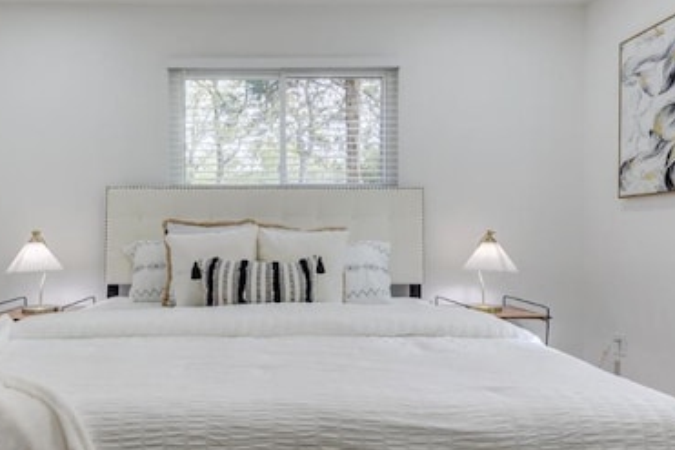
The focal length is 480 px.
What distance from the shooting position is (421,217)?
3.29 m

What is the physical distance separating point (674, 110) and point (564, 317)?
56.5 inches

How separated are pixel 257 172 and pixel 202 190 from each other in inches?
16.0

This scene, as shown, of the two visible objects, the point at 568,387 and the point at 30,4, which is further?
the point at 30,4

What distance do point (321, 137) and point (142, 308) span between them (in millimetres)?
1732

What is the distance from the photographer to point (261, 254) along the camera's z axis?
249 centimetres

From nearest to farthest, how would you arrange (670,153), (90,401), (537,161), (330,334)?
(90,401)
(330,334)
(670,153)
(537,161)

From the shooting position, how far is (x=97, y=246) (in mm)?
2999

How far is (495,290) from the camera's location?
3455 millimetres

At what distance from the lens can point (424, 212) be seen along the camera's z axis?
3369 millimetres

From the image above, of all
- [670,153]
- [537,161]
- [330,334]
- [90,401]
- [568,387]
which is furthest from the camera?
[537,161]

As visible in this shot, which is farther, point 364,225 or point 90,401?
point 364,225

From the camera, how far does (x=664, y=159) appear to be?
9.54 ft

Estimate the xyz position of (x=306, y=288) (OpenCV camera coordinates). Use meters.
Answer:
(-0.17, 0.31, 2.32)

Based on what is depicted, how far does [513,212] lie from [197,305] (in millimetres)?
2283

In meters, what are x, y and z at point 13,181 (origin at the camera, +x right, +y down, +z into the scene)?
(-2.19, -0.30, 2.92)

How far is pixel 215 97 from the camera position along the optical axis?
3197mm

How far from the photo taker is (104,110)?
3.02 meters

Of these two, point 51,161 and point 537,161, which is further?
point 537,161

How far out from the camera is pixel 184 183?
3.15 meters

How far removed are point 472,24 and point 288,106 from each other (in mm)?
1355

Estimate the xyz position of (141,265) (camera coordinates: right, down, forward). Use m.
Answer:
(-1.11, 0.23, 2.53)

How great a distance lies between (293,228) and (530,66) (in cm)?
197
